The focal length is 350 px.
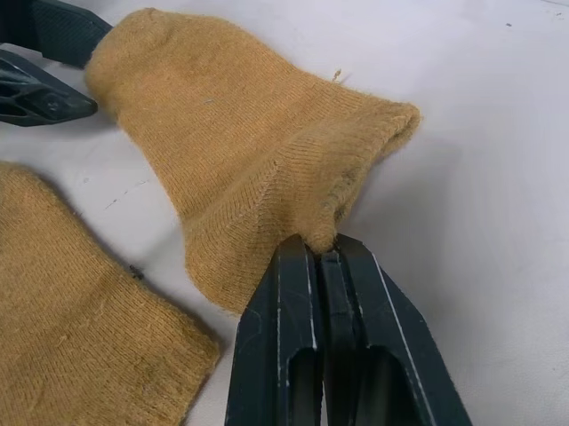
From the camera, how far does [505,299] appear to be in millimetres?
96

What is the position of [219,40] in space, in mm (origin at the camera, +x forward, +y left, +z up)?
(147, 26, 73)

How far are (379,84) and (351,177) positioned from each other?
6.7 centimetres

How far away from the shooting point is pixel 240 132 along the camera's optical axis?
0.418ft

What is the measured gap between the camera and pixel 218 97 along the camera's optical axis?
13.8 centimetres

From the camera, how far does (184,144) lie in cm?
13.0

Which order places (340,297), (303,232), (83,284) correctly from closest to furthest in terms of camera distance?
(340,297) → (303,232) → (83,284)

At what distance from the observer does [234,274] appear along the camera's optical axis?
3.80 inches

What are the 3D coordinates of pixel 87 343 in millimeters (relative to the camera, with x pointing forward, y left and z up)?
(103, 57, -39)

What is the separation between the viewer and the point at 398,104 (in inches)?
4.62

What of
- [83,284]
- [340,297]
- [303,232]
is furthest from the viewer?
[83,284]

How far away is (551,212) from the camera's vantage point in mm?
106

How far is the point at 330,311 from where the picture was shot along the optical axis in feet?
0.21

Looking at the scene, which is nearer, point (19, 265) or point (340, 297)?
point (340, 297)

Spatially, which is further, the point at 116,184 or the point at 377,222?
the point at 116,184

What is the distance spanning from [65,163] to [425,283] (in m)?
0.15

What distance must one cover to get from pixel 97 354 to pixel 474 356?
0.10 metres

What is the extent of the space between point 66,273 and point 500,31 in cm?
19.6

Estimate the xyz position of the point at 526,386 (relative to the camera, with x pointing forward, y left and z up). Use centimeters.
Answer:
(8.6, -6.1, -4.3)

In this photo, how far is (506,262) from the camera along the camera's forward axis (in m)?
0.10

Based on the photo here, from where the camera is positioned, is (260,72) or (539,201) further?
(260,72)

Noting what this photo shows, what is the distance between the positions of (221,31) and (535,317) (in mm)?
151

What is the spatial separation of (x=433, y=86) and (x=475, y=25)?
45mm
